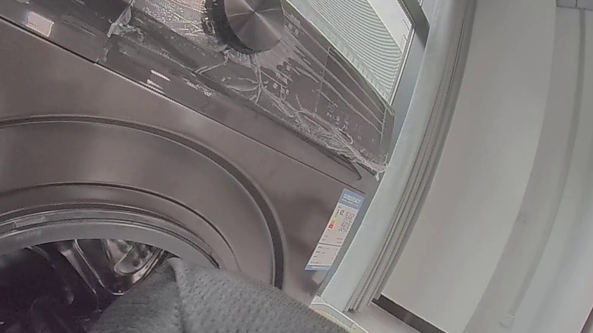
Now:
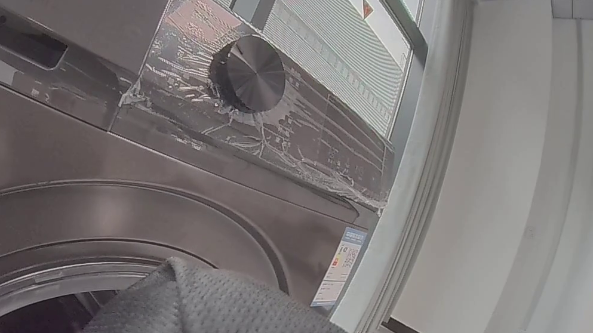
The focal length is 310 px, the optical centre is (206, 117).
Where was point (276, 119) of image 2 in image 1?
[274, 64]
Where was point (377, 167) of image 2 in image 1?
[376, 129]
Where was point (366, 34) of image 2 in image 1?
[366, 12]
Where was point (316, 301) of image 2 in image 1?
[311, 264]
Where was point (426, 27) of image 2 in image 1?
[428, 7]
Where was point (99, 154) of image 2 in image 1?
[88, 89]
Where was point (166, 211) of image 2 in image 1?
[158, 155]
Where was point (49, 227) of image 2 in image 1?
[35, 166]
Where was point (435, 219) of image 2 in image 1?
[429, 199]
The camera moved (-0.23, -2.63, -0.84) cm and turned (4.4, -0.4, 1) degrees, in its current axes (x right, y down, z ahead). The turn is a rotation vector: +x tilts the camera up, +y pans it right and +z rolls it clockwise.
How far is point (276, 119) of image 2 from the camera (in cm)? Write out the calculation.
In image 1: (274, 64)
Lens distortion: small
Corrected for the turn = (274, 64) rotated by (-4.4, 0.4, -1) degrees = (275, 87)
Parallax in y = 87 - 119 = -32 px
Pixels from centre = 87 - 117 = -30 px
Depth = (focal length · move down - pixels from centre · move ahead) / parallax = (310 · (-2.63) - (-30) · (-0.84)) / (-32) = (-815.3 - 25.2) / (-32) = -840.5 / (-32) = 26.3 cm
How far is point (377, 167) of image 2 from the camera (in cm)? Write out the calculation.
In image 1: (376, 129)
Lens distortion: too large to triangulate
Depth by eye ≈ 35.5 cm
